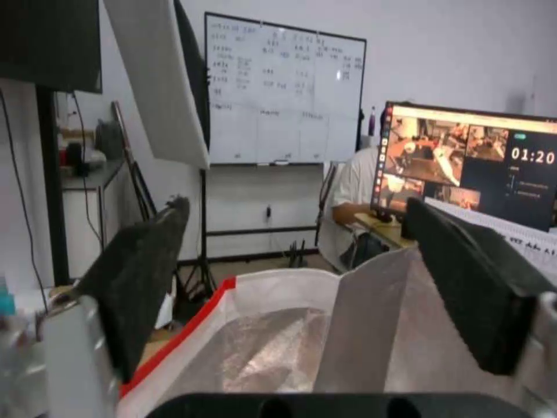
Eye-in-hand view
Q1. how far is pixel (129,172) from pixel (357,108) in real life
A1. Roughly 2.35 m

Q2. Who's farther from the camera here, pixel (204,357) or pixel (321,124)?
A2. Pixel (321,124)

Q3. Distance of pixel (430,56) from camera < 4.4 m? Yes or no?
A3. Yes

